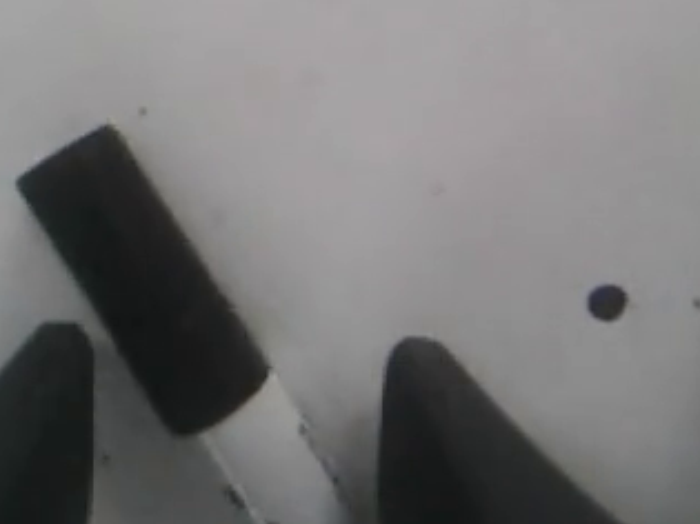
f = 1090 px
- Camera-to-spot at x=156, y=169 range?
- I'd say 123 millimeters.
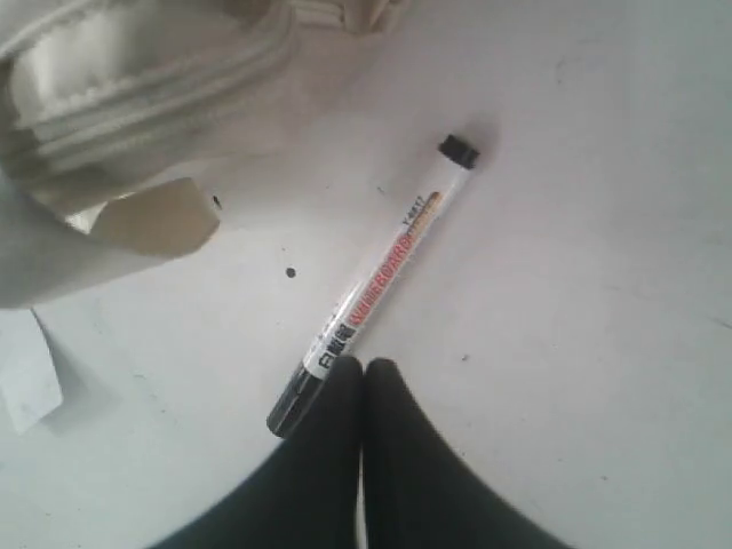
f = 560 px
- Camera-to-white marker at x=379, y=281 range?
- I'd say 205 millimeters.
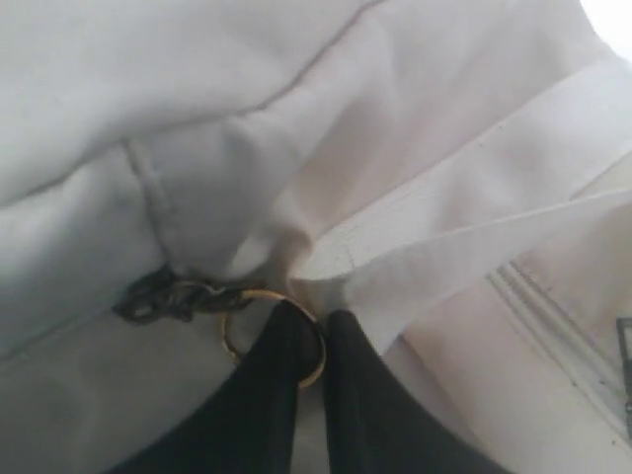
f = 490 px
- Camera-to-spot at x=159, y=377 range?
- I'd say 119 millimeters.
